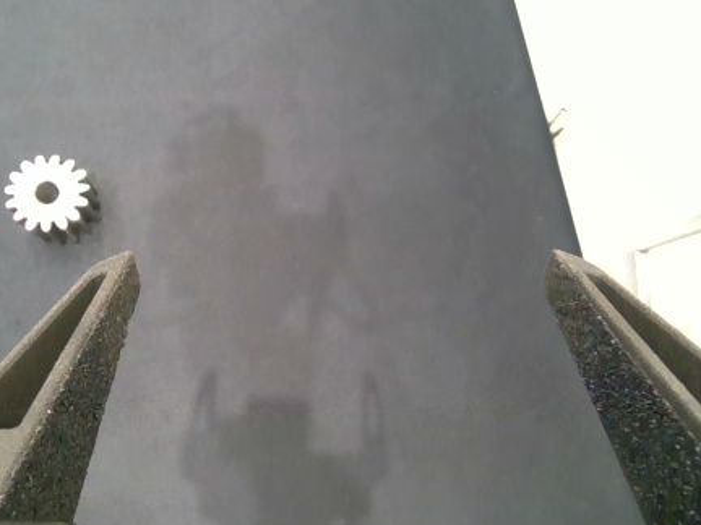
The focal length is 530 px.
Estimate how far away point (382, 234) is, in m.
0.374
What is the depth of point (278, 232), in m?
0.367
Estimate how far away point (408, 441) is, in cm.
35.0
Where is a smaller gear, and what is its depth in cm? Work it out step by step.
Pixel: (52, 201)
Endpoints: (25, 227), (78, 169)
Span in the image = √((78 − 25)² + (227 − 169)²) = 79 px
True span ≈ 4.9 cm
Distance = focal length × true span / span in the image = 530 × 4.9 / 79 = 32.9 cm
